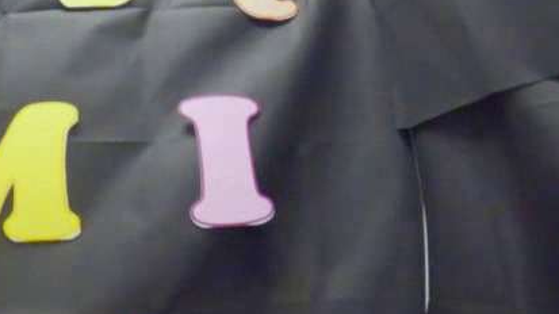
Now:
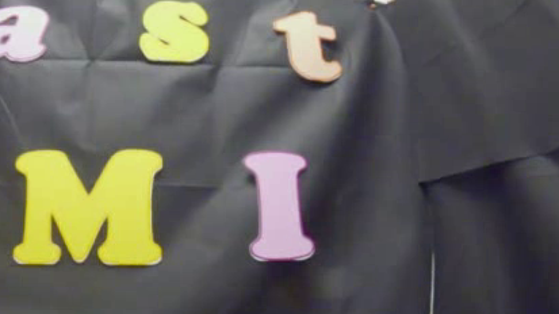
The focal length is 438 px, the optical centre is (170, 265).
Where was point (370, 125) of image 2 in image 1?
[335, 68]
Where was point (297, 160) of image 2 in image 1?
[246, 104]
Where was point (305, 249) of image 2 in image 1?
[261, 211]
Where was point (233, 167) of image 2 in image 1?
[167, 116]
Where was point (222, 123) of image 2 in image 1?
[153, 69]
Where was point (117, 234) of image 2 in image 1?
[25, 204]
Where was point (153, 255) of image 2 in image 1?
[70, 226]
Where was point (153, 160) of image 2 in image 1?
[67, 113]
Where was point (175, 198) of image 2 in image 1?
[96, 156]
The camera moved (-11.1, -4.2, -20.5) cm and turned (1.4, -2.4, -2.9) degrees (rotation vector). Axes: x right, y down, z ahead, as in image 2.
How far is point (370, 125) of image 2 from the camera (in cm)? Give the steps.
Same point in image 1: (335, 68)
Lens distortion: too large to triangulate
Depth ≈ 105.7 cm
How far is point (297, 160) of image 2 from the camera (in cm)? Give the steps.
Same point in image 1: (246, 104)
Lens distortion: too large to triangulate
Depth ≈ 104.0 cm
